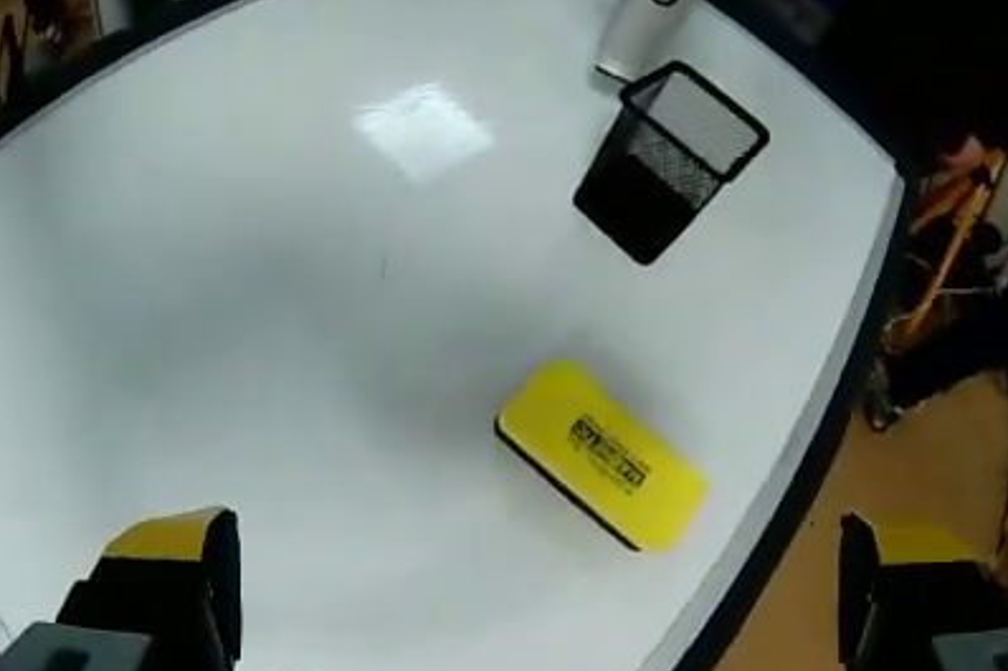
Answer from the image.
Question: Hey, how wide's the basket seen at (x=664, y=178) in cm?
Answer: 6.9 centimeters wide.

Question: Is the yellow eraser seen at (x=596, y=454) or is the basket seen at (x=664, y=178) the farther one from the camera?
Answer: My answer is the basket.

